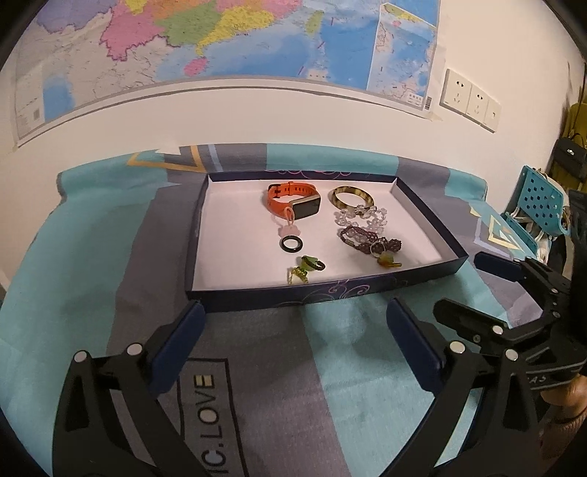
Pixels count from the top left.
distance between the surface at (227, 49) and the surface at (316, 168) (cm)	24.4
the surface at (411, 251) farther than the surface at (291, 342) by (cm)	9.2
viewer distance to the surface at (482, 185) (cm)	46.8
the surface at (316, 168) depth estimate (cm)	36.4
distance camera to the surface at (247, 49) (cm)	23.8
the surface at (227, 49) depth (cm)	23.2
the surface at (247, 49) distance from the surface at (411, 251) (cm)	35.7
